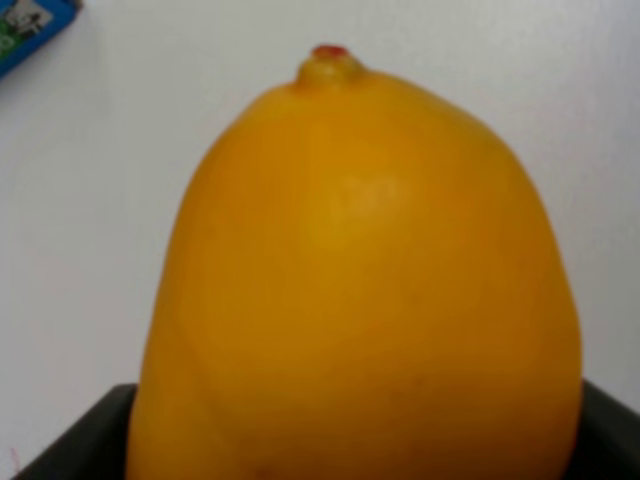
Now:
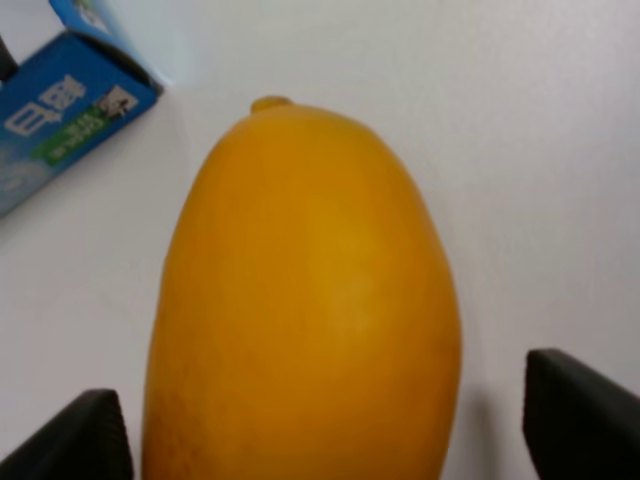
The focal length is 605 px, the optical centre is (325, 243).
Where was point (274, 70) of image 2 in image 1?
out of view
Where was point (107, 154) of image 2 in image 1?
[21, 80]
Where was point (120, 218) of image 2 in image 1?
[38, 152]
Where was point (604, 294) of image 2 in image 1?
[566, 223]
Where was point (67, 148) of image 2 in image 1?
out of view
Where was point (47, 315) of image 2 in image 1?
out of view
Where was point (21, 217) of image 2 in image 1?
out of view
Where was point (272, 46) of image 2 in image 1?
out of view
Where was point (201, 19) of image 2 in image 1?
out of view
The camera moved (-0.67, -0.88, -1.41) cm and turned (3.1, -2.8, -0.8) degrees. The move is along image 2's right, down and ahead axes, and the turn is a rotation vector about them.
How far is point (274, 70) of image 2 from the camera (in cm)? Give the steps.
Same point in image 1: out of view, so can't triangulate
Depth ≈ 17.4 cm
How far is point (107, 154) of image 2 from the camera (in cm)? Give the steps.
Same point in image 1: (21, 80)
Lens distortion: small
Without the rotation = (21, 80) rotated by (-3.1, 2.8, 0.8) degrees = (63, 114)
Parallax in x = 63 − 107 = -44 px
Pixels from centre = 63 − 325 = -262 px
Depth = (focal length × move right − pixels from centre × move ahead) / parallax = (605 × (-0.67) − (-262) × (-1.41)) / (-44) = (-405.35 − 369.42) / (-44) = -774.77 / (-44) = 17.6 cm
